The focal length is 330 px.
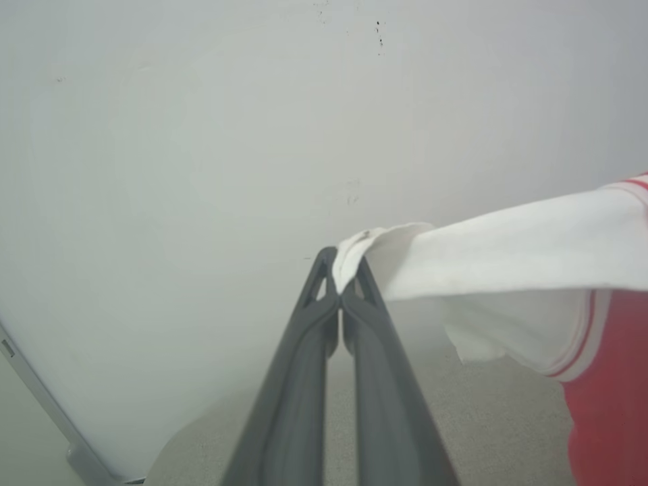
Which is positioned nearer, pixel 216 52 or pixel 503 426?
pixel 503 426

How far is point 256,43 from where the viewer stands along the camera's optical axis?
0.504 m

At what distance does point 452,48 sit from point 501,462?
0.586 metres

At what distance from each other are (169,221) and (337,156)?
31.4 centimetres

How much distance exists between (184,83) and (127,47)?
9.5 centimetres

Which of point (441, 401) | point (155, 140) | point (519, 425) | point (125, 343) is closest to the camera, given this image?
point (519, 425)

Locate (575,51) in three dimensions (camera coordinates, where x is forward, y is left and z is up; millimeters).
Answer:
(503, -428, 328)

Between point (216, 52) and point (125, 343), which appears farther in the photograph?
point (125, 343)

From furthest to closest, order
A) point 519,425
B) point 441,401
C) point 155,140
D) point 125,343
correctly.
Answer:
point 125,343
point 155,140
point 441,401
point 519,425

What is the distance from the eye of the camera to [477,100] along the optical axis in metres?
0.531

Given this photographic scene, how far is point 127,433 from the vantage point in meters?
0.761

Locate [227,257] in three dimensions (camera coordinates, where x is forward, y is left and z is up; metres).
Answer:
(0.620, 0.176, -0.026)

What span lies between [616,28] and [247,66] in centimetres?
62.9

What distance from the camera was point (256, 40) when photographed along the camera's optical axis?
1.651 ft

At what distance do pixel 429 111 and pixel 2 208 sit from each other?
2.475ft

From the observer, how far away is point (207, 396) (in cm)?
72.6

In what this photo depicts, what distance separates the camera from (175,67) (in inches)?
20.30

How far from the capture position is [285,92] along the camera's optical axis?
1.731ft

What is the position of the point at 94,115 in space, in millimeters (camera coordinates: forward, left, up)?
(539, 368, 205)

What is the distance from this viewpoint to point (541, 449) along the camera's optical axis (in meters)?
0.352

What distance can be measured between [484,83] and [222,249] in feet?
1.776

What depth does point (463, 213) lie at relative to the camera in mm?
593
